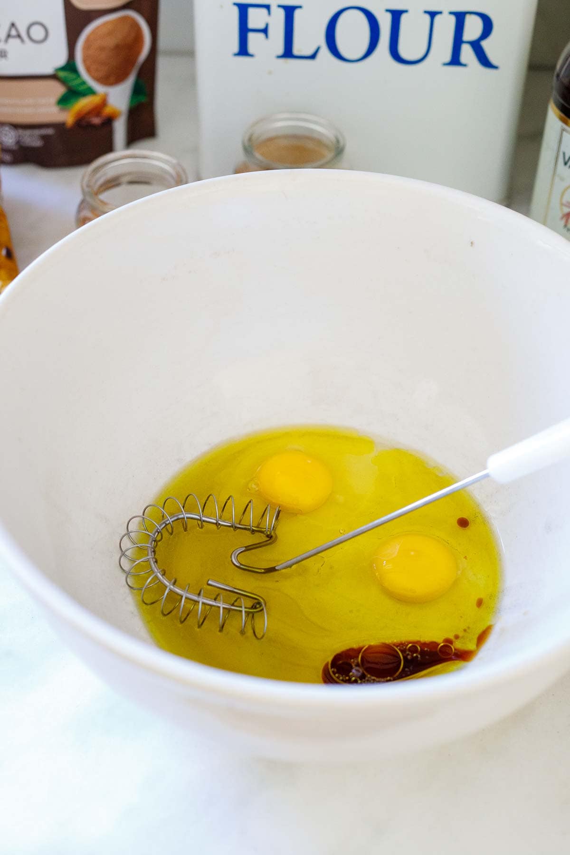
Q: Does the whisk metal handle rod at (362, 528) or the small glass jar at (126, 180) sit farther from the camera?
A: The small glass jar.
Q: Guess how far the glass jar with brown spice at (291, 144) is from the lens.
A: 672 millimeters.
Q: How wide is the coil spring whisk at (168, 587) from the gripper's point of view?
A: 64 millimeters.
